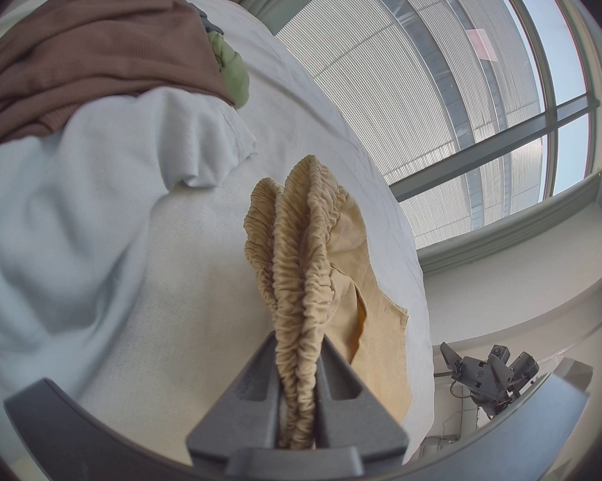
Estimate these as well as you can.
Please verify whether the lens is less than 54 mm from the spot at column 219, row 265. No.
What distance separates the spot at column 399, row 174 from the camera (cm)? Roughly 124.2 cm.
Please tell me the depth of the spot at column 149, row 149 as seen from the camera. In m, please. Roughly 0.080 m.
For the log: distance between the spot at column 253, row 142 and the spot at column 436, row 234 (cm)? Roughly 186.1 cm.
